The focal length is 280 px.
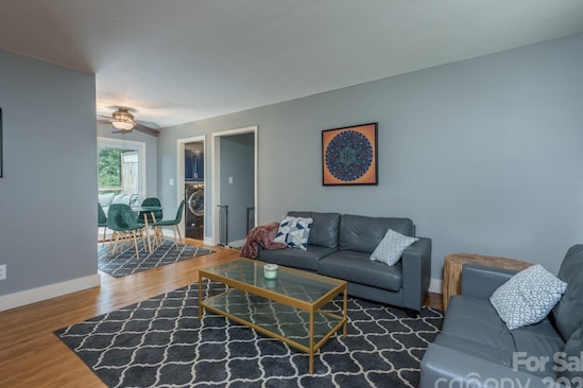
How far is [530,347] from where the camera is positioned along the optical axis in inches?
55.9

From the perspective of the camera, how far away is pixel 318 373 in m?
1.75

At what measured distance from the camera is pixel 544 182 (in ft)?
8.20

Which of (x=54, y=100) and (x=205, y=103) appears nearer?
(x=54, y=100)

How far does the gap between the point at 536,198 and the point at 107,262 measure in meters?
5.16

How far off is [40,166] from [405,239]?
12.0 ft

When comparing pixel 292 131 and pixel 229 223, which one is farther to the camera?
pixel 229 223

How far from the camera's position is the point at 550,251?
250 centimetres

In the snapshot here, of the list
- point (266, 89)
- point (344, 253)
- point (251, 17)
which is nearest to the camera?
point (251, 17)

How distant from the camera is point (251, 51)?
2550mm

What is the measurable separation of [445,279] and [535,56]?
212 cm

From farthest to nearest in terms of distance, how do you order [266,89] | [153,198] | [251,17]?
[153,198]
[266,89]
[251,17]

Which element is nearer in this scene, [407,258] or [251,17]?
[251,17]

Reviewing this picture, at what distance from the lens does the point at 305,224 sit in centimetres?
347

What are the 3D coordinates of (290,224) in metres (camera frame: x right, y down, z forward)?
(-0.02, 0.38, 3.52)

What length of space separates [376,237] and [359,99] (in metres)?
1.70

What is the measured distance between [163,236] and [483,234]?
5334 mm

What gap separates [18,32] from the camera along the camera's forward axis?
215cm

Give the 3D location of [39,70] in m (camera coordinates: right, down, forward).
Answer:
(-2.50, -1.23, 2.64)

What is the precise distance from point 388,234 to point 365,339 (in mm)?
1071

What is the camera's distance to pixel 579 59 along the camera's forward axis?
92.2 inches

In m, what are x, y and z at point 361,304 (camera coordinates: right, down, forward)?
(0.67, 1.07, 2.74)

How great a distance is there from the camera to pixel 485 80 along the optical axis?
2.70 meters
